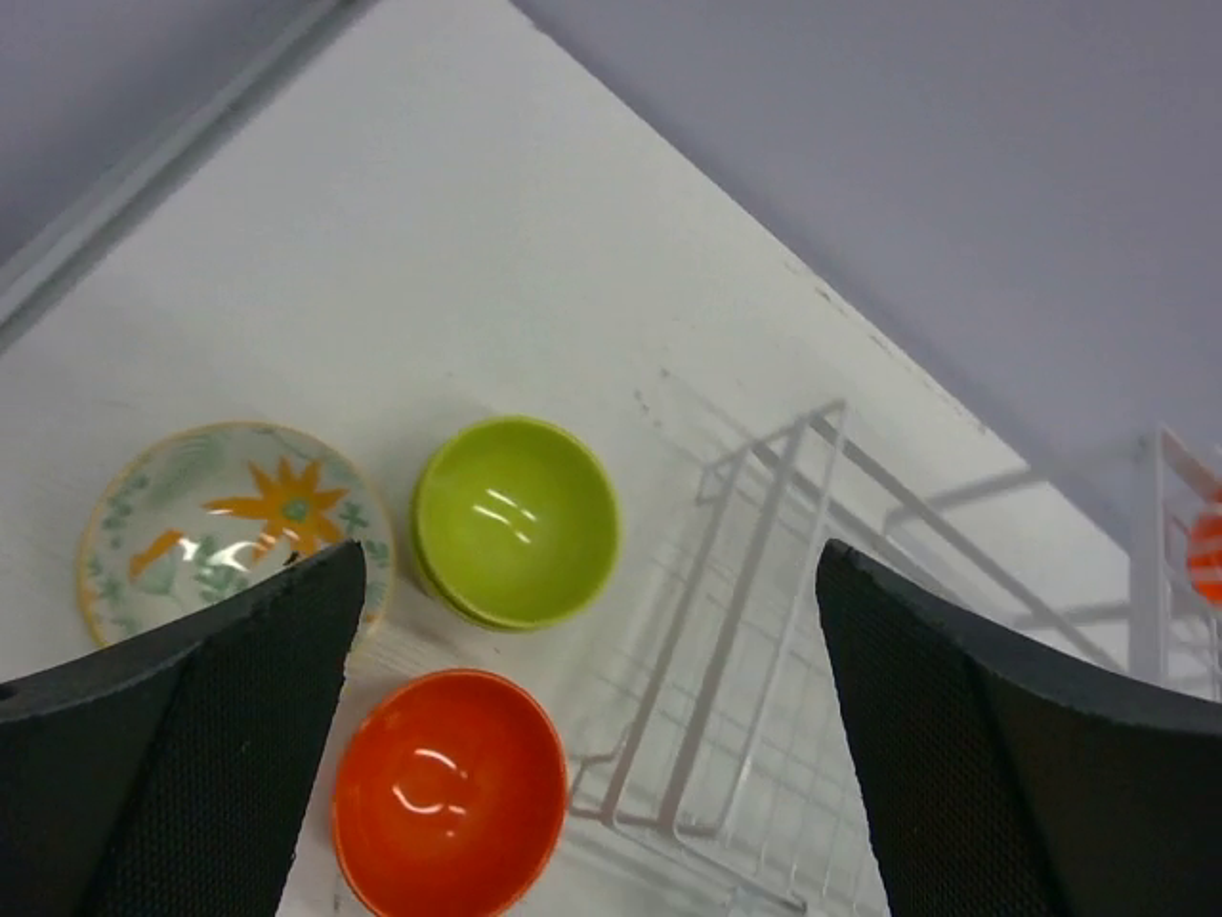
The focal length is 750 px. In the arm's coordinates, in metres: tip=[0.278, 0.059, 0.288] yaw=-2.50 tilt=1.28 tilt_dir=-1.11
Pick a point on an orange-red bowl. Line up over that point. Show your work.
Orange-red bowl: at (447, 807)
Going straight down, the gripper lands at: (310, 695)
Gap right in the picture ≈ 0.066 m
Gap up in the picture ≈ -0.052 m
Picture right, in the arm's axes = (cos(yaw), sin(yaw)) = (cos(-2.50), sin(-2.50)) = (-0.801, -0.598)
Picture up, in the arm's axes = (-sin(yaw), cos(yaw)) = (0.598, -0.801)
Move = gap right * picture right + gap up * picture up = 0.066 * (-0.801, -0.598) + (-0.052) * (0.598, -0.801) = (-0.084, 0.002) m
Target = tip + move = (0.278, 0.059) + (-0.084, 0.002) = (0.194, 0.061) m
Distance to move = sqrt((-0.084)^2 + 0.002^2) = 0.084 m
Lined up already (within 0.02 m)? 0.084 >= 0.02, so no
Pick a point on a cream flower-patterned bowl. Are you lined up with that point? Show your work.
Cream flower-patterned bowl: at (222, 505)
Going straight down, the gripper lands at: (310, 695)
Gap right in the picture ≈ -0.056 m
Gap up in the picture ≈ 0.080 m
Picture right, in the arm's axes = (cos(yaw), sin(yaw)) = (cos(-2.50), sin(-2.50)) = (-0.801, -0.598)
Picture up, in the arm's axes = (-sin(yaw), cos(yaw)) = (0.598, -0.801)
Move = gap right * picture right + gap up * picture up = -0.056 * (-0.801, -0.598) + 0.080 * (0.598, -0.801) = (0.093, -0.031) m
Target = tip + move = (0.278, 0.059) + (0.093, -0.031) = (0.371, 0.028) m
Distance to move = sqrt(0.093^2 + (-0.031)^2) = 0.098 m
Lined up (within 0.02 m)? 0.098 >= 0.02, so no
